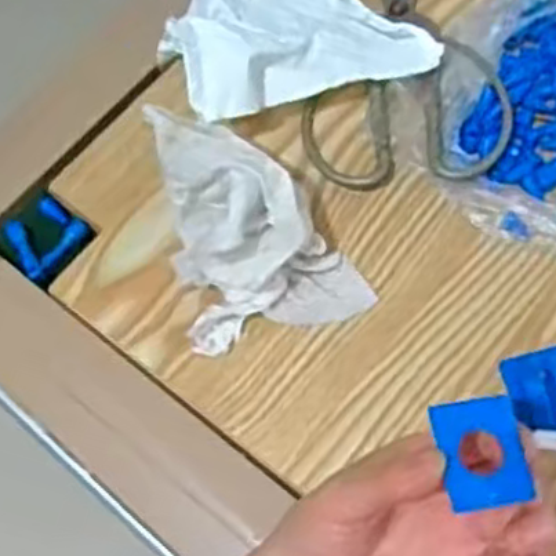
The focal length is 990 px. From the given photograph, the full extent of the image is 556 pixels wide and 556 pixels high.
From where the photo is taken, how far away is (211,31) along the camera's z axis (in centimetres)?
50.8

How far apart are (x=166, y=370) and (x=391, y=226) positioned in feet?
0.449

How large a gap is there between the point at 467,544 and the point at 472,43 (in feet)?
0.927

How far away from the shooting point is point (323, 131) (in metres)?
0.542

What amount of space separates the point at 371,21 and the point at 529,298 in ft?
0.577

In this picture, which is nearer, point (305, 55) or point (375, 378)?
point (375, 378)

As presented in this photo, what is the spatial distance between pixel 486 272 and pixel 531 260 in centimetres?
2.4

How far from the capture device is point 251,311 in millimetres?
489

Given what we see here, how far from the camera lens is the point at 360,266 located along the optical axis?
508 millimetres

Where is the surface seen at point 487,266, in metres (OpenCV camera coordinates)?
(0.107, -0.006, 0.500)

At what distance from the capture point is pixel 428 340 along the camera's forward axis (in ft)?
1.598

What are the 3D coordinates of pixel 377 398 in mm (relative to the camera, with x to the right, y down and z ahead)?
(48, 58, 478)

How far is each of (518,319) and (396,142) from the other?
11.7 centimetres

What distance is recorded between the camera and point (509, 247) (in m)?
0.502

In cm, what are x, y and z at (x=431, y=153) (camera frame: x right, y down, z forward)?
(8.2, -6.6, 52.6)

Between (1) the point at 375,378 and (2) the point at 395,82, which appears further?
(2) the point at 395,82

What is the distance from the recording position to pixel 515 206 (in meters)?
0.509

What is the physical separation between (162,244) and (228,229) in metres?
0.072

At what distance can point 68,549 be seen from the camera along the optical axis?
0.654 metres

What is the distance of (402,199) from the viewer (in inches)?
20.50
